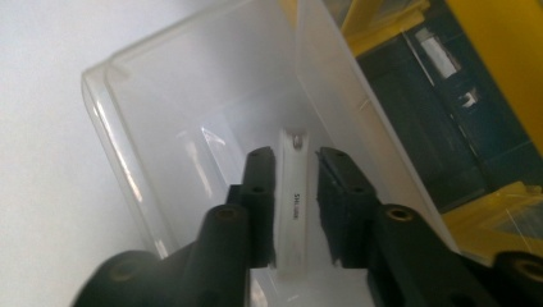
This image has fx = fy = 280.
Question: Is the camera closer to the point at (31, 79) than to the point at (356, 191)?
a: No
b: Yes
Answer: a

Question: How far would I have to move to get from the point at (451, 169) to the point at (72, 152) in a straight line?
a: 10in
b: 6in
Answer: a

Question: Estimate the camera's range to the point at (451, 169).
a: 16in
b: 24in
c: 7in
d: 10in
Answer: c

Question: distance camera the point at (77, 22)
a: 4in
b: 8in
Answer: b

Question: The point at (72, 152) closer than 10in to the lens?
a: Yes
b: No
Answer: a

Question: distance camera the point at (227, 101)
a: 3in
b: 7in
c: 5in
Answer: b

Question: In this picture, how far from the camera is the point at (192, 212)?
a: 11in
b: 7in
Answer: b

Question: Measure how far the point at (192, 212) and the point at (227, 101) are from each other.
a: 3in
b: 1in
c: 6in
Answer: a

